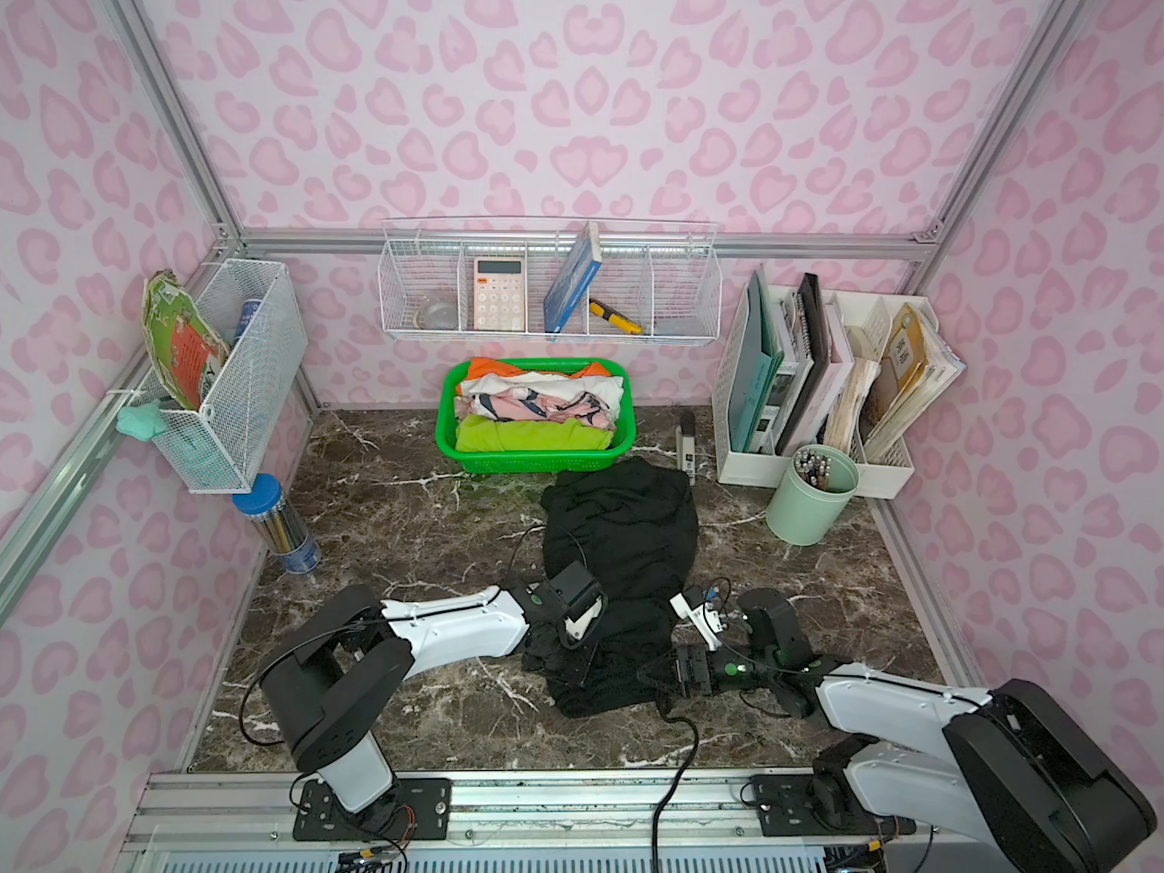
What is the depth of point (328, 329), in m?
1.13
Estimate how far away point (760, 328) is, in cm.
91.3
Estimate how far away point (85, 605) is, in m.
0.68
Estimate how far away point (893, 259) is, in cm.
101.4
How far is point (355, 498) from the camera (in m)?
1.09
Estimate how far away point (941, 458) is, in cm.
100.7
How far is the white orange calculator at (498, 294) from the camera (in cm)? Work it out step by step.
Edges: (498, 256), (498, 331)
True span ≈ 12.8 cm
Apparent span = 331 - 256 = 75 px
Focal length ≈ 560 px
Distance from the camera = focal length · true span / apparent span = 560 · 12.8 / 75 = 95.6 cm
